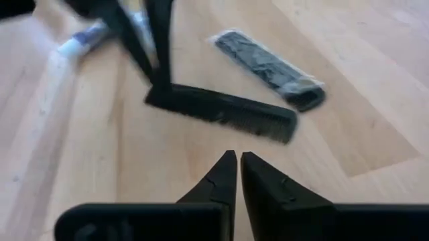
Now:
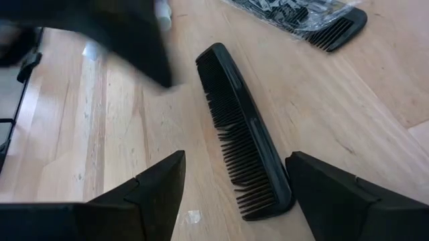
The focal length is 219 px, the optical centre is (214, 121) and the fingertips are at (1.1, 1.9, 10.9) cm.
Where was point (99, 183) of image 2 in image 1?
[46, 190]
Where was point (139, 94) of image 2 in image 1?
[118, 103]
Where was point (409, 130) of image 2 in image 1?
[351, 178]
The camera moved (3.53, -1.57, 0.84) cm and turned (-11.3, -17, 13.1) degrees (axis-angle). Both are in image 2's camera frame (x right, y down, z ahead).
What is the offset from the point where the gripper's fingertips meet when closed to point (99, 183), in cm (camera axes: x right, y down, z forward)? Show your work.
In image 1: (46, 190)
Lens distortion: small
With the camera's turn undone = (46, 190) rotated by (11.3, 17, -13.1) degrees = (148, 161)
Disparity in x = 148 - 99 = 49 px
Pixels from centre = 148 - 214 = -66 px
Depth = (focal length × move right - pixels from centre × move ahead) / disparity = (219 × 3.53 - (-66) × 0.84) / 49 = (773.07 - (-55.44)) / 49 = 828.51 / 49 = 16.9 cm
Right of the camera ≈ -9.0 cm
Down from the camera ≈ 4.9 cm
Offset = (right, down, depth) - fingertips = (-9.0, 4.9, 16.9) - (1.1, 1.9, 10.9) = (-10.1, 3.0, 6.0) cm
Between the fingers? no
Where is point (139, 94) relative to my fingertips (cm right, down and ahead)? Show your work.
In image 1: (118, 103)
Lens distortion: small
With the camera's turn undone = (118, 103) rotated by (11.3, 17, -13.1) degrees = (180, 76)
Disparity in x = 180 - 139 = 41 px
Pixels from centre = 180 - 214 = -34 px
Depth = (focal length × move right - pixels from centre × move ahead) / disparity = (219 × 3.53 - (-34) × 0.84) / 41 = (773.07 - (-28.56)) / 41 = 801.63 / 41 = 19.6 cm
Right of the camera = (x - centre x) × depth / focal length = (139 - 214) × 19.6 / 219 = -6.7 cm
Down from the camera = (y - centre y) × depth / focal length = (94 - 121) × 19.6 / 219 = -2.4 cm
Offset = (right, down, depth) - fingertips = (-6.7, -2.4, 19.6) - (1.1, 1.9, 10.9) = (-7.8, -4.3, 8.7) cm
Between the fingers? no
